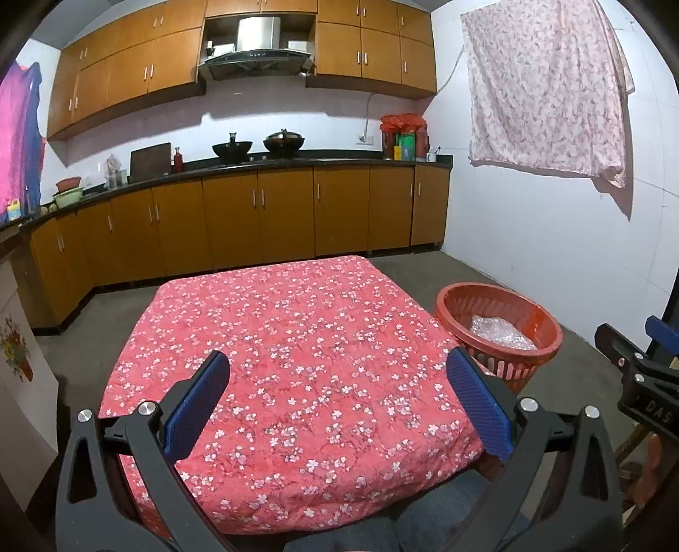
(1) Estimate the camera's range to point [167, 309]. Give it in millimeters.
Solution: 449 millimeters
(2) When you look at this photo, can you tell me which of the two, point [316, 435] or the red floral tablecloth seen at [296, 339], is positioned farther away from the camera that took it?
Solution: the red floral tablecloth seen at [296, 339]
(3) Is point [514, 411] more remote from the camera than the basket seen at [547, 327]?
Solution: nope
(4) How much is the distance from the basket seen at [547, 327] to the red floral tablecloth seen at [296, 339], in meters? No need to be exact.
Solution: 0.50 meters
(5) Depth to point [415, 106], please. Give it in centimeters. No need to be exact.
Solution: 216 centimeters
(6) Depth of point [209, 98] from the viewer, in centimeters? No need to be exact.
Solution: 163 centimeters
